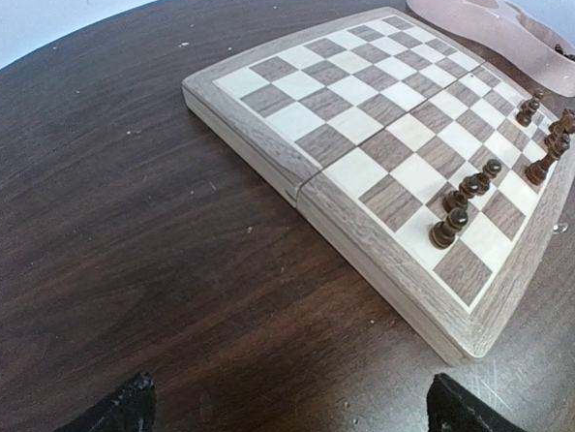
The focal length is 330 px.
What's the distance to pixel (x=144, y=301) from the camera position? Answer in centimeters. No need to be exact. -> around 18cm
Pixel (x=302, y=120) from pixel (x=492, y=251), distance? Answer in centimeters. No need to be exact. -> around 15cm
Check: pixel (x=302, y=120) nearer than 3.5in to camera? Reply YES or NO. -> NO
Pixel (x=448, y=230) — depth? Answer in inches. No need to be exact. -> around 6in
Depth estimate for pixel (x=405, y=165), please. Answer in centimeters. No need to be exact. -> around 20cm
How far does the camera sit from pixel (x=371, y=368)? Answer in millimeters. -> around 162mm
